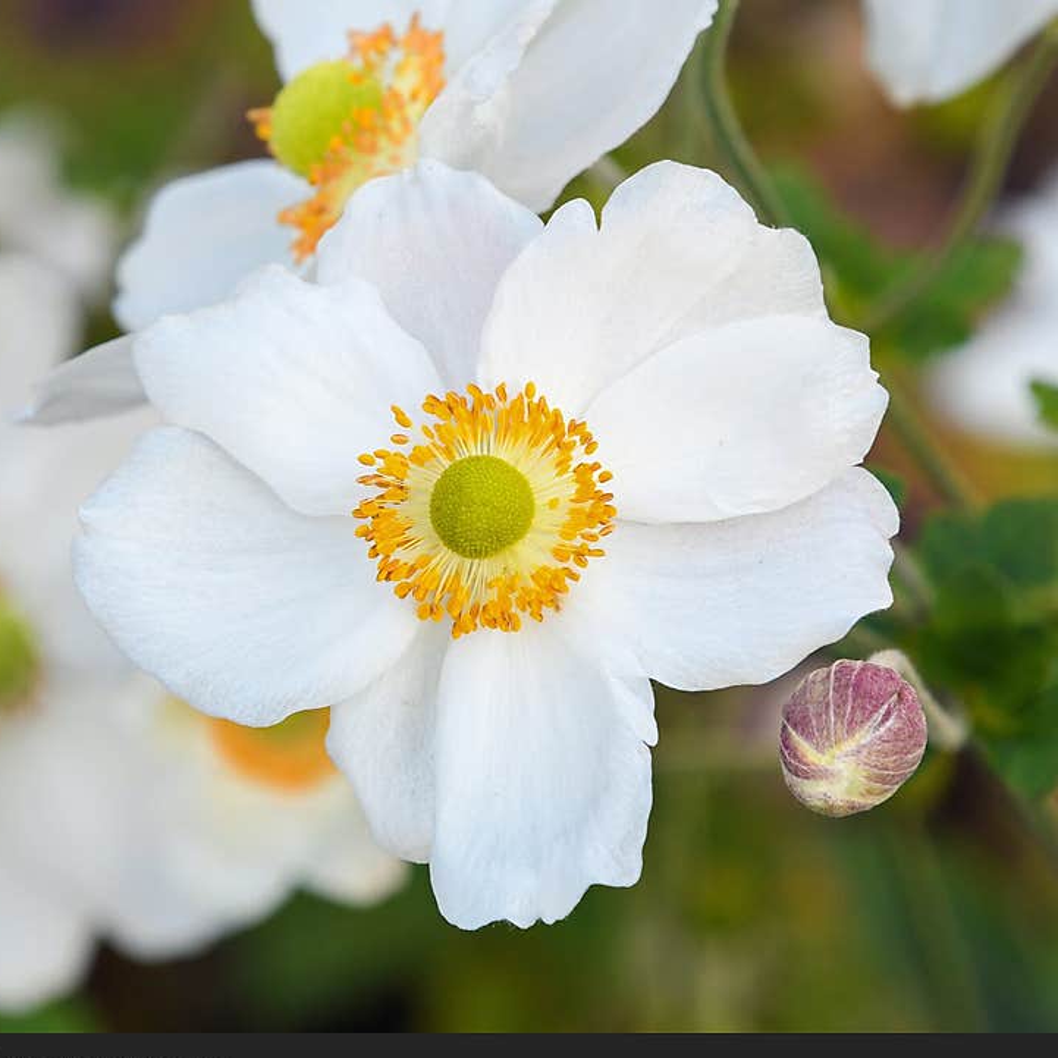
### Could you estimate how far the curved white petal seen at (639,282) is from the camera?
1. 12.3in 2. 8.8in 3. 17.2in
2. 8.8in

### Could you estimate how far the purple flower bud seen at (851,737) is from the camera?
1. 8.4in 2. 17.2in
1. 8.4in

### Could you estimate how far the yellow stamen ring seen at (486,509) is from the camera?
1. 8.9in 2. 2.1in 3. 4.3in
1. 8.9in

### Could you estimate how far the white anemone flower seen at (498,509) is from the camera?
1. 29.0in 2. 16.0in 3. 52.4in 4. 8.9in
4. 8.9in

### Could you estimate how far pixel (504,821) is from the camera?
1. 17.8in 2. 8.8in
2. 8.8in

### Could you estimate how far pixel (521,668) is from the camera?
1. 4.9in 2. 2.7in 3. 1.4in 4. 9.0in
4. 9.0in

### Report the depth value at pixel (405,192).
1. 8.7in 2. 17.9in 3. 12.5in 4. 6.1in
1. 8.7in

